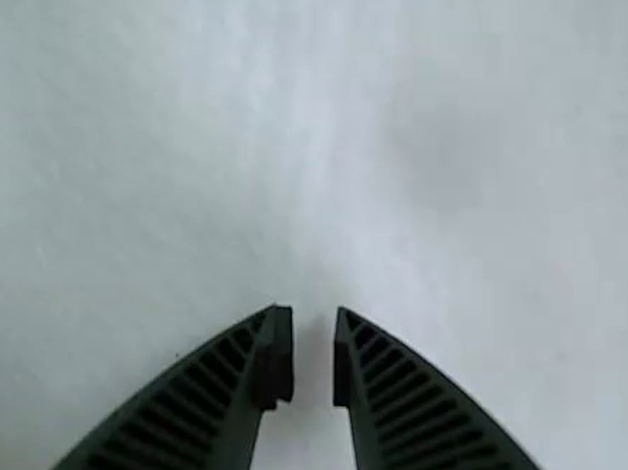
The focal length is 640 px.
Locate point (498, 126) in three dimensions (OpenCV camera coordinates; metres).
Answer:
(0.036, -0.021, 0.126)

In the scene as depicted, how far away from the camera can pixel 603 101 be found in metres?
0.12

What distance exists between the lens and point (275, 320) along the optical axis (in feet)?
0.41

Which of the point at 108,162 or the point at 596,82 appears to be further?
the point at 108,162

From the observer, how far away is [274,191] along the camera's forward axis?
136 mm

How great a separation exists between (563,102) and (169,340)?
0.315ft

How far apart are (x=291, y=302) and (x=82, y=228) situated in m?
0.05

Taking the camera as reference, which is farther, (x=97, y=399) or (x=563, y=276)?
(x=97, y=399)

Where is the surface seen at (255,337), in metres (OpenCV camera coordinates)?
(-0.011, 0.019, 0.119)

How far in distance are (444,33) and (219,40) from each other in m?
0.05

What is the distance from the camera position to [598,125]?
0.399 feet

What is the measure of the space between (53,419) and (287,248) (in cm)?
6.9

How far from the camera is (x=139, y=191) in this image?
142mm

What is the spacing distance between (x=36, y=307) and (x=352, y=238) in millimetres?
75

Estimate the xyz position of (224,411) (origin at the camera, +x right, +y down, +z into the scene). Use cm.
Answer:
(-1.4, 2.8, 10.1)

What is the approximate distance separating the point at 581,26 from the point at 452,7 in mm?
25

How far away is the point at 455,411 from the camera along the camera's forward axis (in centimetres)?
9.7

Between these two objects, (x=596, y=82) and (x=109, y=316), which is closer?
(x=596, y=82)

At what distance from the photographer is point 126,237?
0.470ft

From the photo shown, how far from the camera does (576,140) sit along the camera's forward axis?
0.403ft

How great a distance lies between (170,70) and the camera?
0.14m
